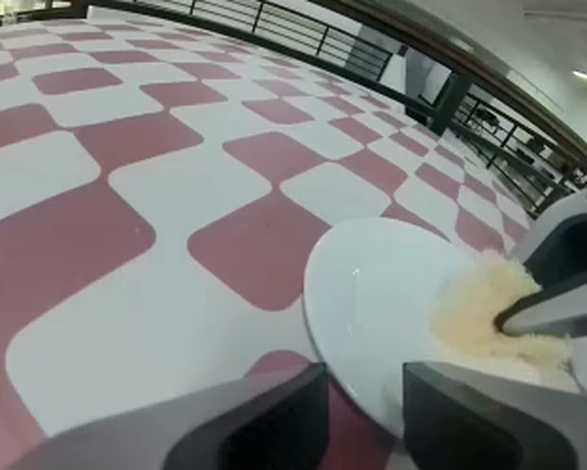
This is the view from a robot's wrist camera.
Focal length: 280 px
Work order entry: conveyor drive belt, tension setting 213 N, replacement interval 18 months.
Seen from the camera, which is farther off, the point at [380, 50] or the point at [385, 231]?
the point at [380, 50]

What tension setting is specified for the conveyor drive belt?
213 N

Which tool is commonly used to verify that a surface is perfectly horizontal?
A spirit level

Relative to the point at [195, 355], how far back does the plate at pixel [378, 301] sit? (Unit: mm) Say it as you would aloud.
forty-one millimetres

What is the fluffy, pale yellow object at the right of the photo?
Possibly a sponge or cleaning cloth

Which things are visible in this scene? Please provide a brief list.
Plate, fluffy item, checkered surface, gripper fingers, railings

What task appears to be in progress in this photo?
A white plate appears to be being wiped with a fluffy, cream-coloured item.

